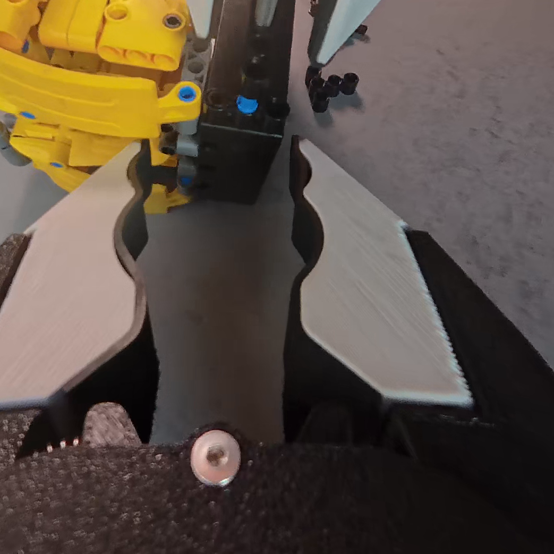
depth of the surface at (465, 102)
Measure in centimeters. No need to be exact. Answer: 20 cm
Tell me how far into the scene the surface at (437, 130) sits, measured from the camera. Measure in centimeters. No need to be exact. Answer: 20 cm
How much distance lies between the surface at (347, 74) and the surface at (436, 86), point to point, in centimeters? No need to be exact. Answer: 5 cm
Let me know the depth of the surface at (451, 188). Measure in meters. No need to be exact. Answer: 0.19 m
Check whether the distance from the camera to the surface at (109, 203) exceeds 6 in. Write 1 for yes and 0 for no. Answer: 0
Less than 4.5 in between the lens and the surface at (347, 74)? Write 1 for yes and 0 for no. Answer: 0
